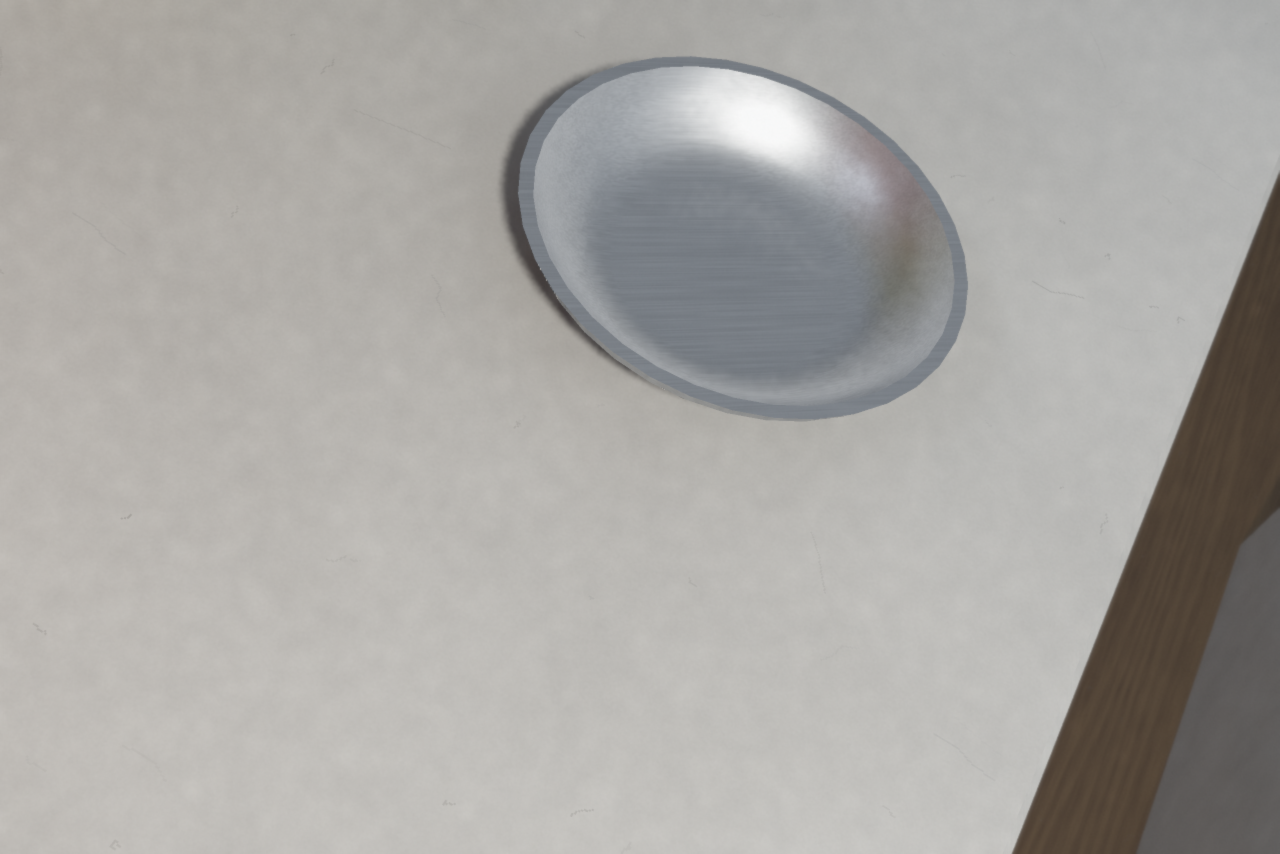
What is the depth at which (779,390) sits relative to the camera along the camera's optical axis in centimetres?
34.9

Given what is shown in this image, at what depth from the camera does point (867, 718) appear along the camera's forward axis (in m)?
0.318

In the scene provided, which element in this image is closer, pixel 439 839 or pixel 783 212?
pixel 439 839

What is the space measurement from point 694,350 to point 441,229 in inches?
2.24

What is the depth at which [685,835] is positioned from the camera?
0.295 meters

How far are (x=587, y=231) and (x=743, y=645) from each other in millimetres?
94

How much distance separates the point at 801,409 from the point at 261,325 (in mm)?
102

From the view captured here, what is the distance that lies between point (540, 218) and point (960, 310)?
87 millimetres

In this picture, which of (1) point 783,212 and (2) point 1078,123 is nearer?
(1) point 783,212

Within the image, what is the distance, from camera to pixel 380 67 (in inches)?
14.90

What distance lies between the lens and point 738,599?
0.325m

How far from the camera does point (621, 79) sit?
0.369 m

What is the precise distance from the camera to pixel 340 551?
1.012ft

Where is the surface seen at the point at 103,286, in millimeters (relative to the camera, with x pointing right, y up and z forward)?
(-99, 26, 327)

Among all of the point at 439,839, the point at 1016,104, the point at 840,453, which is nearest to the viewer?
the point at 439,839

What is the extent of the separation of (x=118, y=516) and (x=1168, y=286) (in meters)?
0.241

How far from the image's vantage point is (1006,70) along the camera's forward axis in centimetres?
43.6

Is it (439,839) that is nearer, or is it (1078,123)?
(439,839)

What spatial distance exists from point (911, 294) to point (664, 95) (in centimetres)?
6.8

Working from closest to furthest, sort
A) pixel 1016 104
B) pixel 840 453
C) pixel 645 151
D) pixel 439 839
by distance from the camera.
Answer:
pixel 439 839 → pixel 840 453 → pixel 645 151 → pixel 1016 104

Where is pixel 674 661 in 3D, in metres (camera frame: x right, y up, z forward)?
(0.006, -0.042, 0.314)

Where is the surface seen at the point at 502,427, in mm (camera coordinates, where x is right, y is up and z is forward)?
(-26, 0, 333)

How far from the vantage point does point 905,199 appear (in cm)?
37.6
